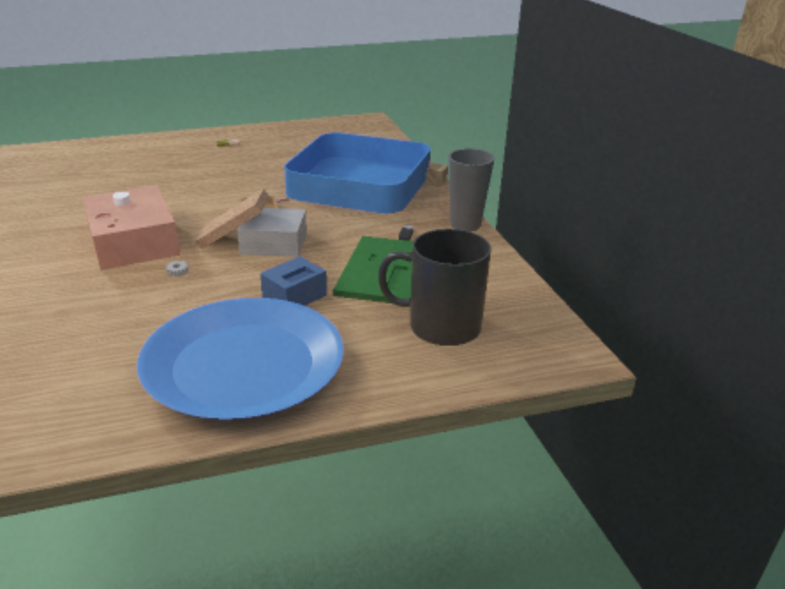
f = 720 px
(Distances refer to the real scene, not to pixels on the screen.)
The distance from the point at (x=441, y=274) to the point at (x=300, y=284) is 7.8 in.
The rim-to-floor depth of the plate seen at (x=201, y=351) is 0.7 in.
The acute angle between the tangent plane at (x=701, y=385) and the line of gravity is 0°.
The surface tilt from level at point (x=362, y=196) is 90°.
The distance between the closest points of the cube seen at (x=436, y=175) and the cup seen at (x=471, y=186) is 4.9 in.
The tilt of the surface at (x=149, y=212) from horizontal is 0°.
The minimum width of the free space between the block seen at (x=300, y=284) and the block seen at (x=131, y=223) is 7.0 in.
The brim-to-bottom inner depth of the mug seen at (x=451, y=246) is 4.3 in.
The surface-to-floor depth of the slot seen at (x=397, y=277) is 0.2 in.
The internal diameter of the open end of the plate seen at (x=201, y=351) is 8.7 in.
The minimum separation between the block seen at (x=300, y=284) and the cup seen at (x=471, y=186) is 10.5 in.
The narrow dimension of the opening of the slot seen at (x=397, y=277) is 0.8 in.
